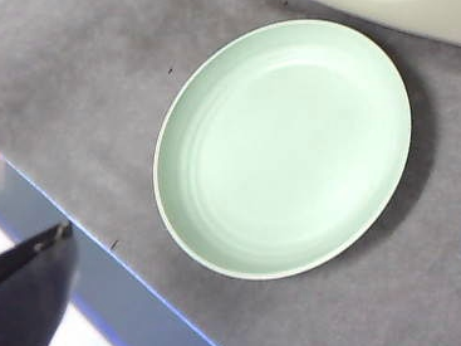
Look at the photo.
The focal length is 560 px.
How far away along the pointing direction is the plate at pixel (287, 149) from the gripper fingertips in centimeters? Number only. 27.0
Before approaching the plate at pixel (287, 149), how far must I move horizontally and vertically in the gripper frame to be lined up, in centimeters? 0.8 to the right and 9.4 down
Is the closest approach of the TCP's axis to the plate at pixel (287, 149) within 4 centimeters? No
